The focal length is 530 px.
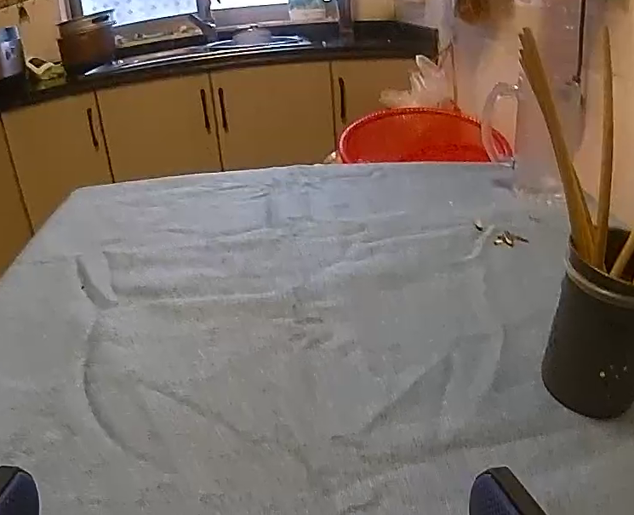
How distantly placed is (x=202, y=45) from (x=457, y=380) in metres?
1.84

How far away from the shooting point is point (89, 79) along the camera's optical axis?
1.49 meters

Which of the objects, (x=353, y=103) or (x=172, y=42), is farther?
(x=172, y=42)

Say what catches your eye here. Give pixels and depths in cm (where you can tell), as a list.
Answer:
- glass jug (524, 138)
- dark round holder (611, 338): 27.1 cm
- red basin (422, 138): 113.3 cm
- blue tablecloth (260, 402): 31.9 cm

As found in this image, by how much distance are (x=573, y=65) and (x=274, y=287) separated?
712mm

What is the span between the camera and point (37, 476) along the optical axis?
10.10 inches

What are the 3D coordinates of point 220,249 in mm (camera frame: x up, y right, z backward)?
(8, -94, -506)

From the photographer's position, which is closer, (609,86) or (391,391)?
(609,86)

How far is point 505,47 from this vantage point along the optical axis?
1.06 metres

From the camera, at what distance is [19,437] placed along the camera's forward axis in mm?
283

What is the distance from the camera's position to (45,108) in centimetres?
149.2

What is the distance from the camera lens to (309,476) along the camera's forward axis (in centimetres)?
26.6

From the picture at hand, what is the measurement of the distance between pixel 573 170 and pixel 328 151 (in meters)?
1.41

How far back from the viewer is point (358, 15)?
1.96 meters

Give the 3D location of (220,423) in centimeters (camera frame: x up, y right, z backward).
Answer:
(-10.0, -5.7, -30.2)

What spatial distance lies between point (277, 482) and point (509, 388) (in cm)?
16.6

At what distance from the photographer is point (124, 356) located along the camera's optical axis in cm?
35.9

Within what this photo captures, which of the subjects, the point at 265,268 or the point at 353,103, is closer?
the point at 265,268
